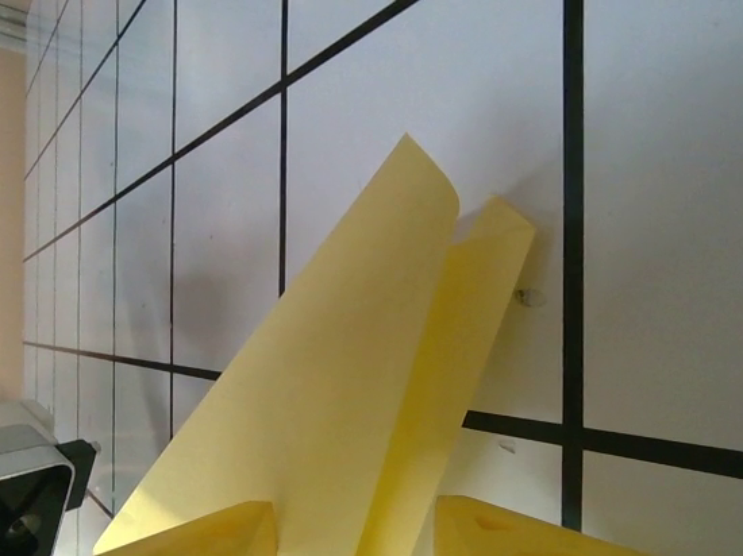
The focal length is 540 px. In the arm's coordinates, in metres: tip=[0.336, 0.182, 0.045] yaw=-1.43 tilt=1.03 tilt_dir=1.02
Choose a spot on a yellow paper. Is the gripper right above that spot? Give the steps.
Yellow paper: pixel (482, 266)
Spot straight below the gripper: (474, 500)
Offset right in the image ≈ 0.009 m
Offset up in the image ≈ 0.048 m
Image right, in the arm's axes = (cos(yaw), sin(yaw)) = (cos(-1.43), sin(-1.43)) = (0.140, -0.990)
Image up, in the arm's axes = (-sin(yaw), cos(yaw)) = (0.990, 0.140)
Move = offset right · image right + offset up · image up = 0.009 · (0.140, -0.990) + 0.048 · (0.990, 0.140) = (0.049, -0.002) m
New position = tip + move = (0.336, 0.182) + (0.049, -0.002) = (0.385, 0.180) m
Length of the move = √(0.049² + (-0.002)²) = 0.049 m
Lined up (within 0.02 m)? 0.049 ≥ 0.02, so no
